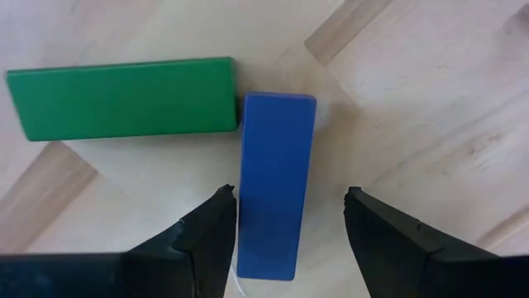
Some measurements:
Query: For someone standing in front of the camera and facing it, is the green block located at column 168, row 98 to their left or right? Return JSON.
Result: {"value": "right"}
Query: Project the centers of the blue block located at column 278, row 121 and the green block located at column 168, row 98 onto the image's horizontal axis. Which end of the resulting interval, left or right, comes from the blue block located at column 278, row 121? Return JSON.
Result: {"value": "right"}
